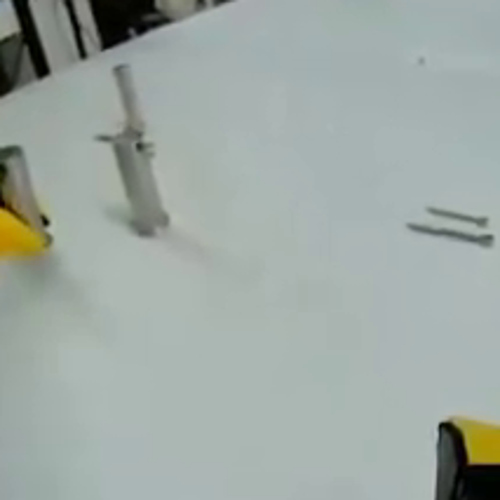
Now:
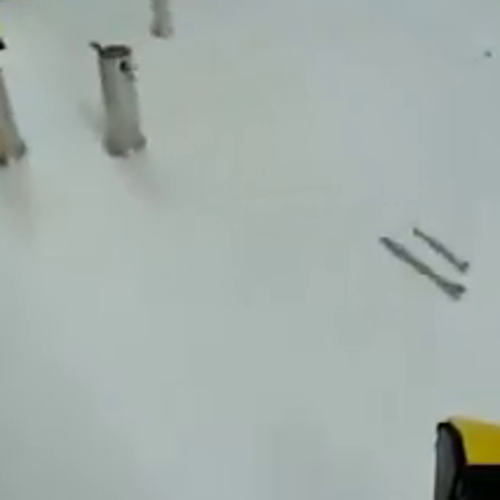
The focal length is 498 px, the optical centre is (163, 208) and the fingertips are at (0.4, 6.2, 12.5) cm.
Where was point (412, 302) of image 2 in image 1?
[453, 264]
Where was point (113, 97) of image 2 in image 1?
[134, 180]
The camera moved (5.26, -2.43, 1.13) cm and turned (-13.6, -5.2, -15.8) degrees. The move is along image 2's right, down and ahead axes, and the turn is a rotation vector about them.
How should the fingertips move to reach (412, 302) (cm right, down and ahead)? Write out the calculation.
In image 1: (453, 264)
Lens distortion: too large to triangulate
Estimated depth ≈ 21.1 cm
Right of the camera ≈ 11.7 cm
Down from the camera ≈ 4.4 cm
Offset = (right, down, depth) - fingertips = (11.7, 4.4, 21.1) - (0.4, 6.2, 12.5) = (11.3, -1.8, 8.6) cm
Would closing now pinch that exact spot? no
